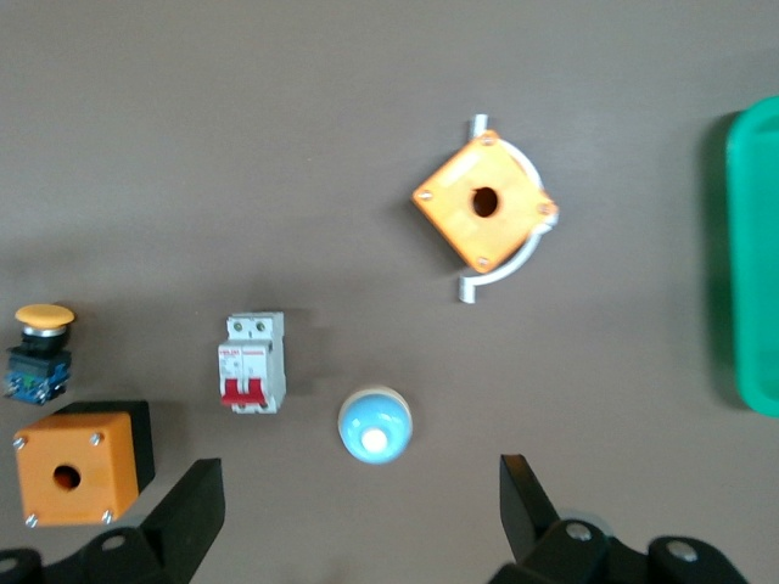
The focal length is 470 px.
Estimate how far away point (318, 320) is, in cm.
40.8
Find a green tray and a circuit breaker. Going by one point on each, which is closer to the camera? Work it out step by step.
Green tray: at (752, 140), depth ~ 39.0 cm
Circuit breaker: at (252, 380), depth ~ 34.7 cm
Comparison: 34.7 < 39.0
Closer: circuit breaker
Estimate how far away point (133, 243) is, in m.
0.398
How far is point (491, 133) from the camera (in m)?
0.329
